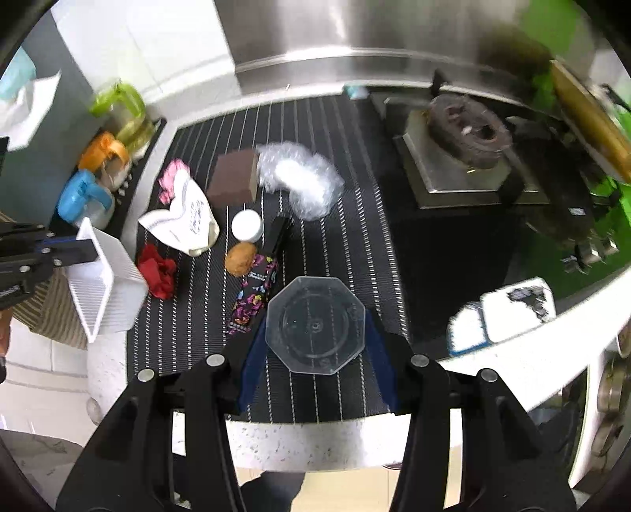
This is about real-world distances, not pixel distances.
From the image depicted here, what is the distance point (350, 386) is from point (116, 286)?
7.23 inches

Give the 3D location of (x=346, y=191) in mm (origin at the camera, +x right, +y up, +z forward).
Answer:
(33, 68, 251)

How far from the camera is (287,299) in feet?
0.360

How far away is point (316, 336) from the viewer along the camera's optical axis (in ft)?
0.332

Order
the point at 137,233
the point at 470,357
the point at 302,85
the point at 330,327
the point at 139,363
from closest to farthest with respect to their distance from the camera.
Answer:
the point at 330,327 < the point at 470,357 < the point at 139,363 < the point at 137,233 < the point at 302,85

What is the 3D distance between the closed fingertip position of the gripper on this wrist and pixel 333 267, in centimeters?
9.7

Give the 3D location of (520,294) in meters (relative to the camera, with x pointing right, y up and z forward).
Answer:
(0.211, -0.040, 0.181)

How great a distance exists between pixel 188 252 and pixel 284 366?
0.136m

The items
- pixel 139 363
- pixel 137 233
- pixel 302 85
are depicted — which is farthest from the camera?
pixel 302 85

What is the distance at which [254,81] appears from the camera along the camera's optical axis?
1.102 ft

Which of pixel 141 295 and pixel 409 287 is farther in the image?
pixel 409 287

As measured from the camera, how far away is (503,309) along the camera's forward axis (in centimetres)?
17.9

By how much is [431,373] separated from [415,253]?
0.545 ft

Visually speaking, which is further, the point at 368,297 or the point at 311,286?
the point at 368,297

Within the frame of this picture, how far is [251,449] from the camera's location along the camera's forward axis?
162 mm

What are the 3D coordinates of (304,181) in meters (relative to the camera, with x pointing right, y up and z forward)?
(-0.010, 0.070, 0.222)

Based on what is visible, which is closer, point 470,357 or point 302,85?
point 470,357

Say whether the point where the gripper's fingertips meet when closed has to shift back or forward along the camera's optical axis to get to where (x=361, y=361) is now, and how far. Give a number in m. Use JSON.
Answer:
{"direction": "forward", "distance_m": 0.058}

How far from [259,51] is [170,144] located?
220mm

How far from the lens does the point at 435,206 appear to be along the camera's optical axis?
0.224m

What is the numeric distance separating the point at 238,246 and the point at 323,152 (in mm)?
155

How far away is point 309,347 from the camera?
0.100 m

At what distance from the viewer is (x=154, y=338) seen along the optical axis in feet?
0.683

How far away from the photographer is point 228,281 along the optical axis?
0.226 m

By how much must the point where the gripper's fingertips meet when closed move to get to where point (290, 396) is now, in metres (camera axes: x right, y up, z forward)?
(-0.022, -0.084, 0.052)

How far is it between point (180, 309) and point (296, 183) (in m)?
0.173

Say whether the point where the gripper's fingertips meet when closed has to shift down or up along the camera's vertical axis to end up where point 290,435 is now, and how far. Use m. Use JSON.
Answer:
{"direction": "down", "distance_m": 0.119}
